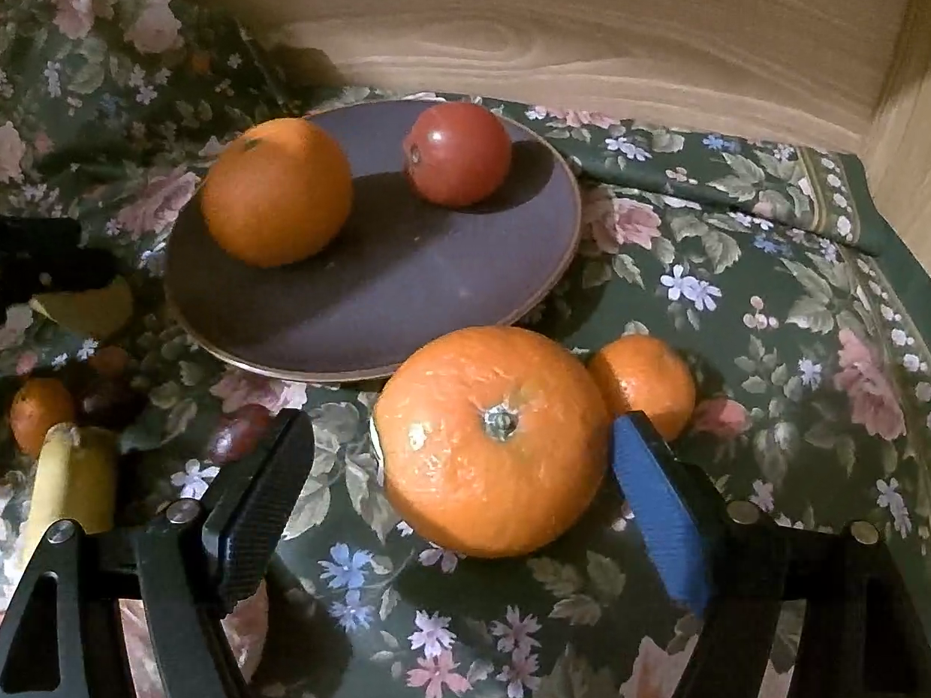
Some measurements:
the smaller orange at (x=637, y=374)–the big orange at (x=492, y=425) distance = 5.3 centimeters.
larger camera distance the smaller orange at (x=637, y=374) or the red fruit at (x=458, y=147) = The red fruit.
closest between the dark plate and the big orange at (x=492, y=425) = The big orange.
the red fruit at (x=458, y=147) grip opening = 4.6 centimeters.
